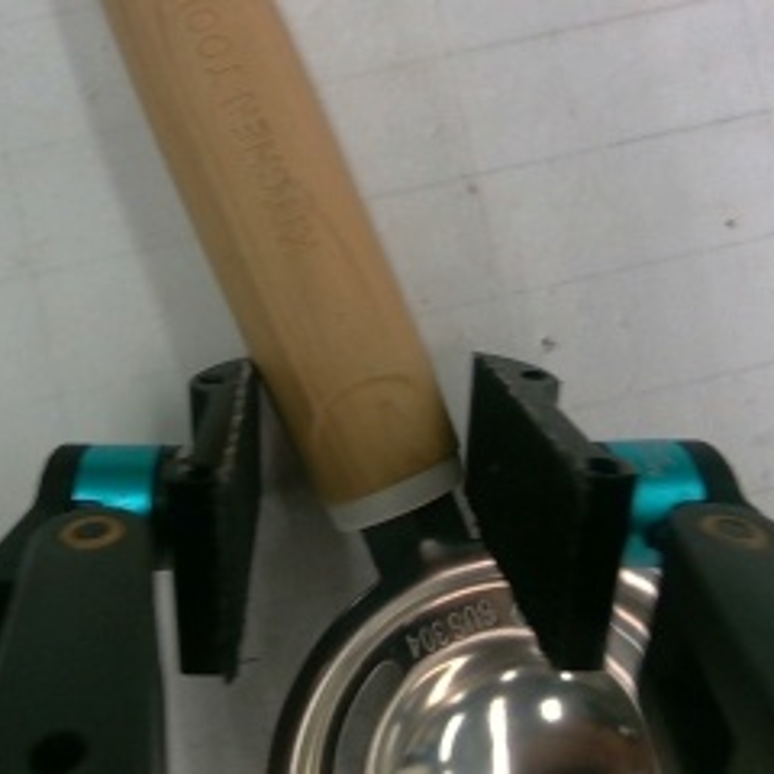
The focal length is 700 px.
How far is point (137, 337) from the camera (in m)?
0.110
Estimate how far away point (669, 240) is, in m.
0.110
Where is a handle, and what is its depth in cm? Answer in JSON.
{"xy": [220, 79], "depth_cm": 9.1}
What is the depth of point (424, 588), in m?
0.096
